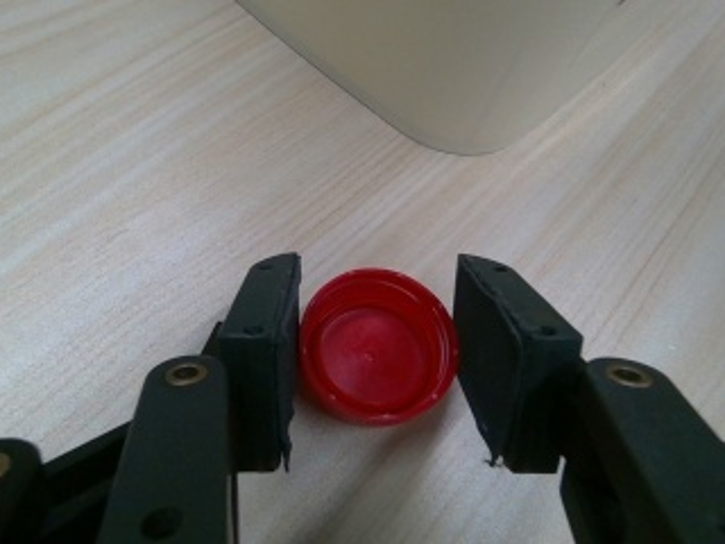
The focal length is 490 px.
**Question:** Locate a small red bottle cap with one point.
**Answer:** [374, 361]

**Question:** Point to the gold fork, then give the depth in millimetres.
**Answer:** not in frame

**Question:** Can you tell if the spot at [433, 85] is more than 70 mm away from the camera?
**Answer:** yes

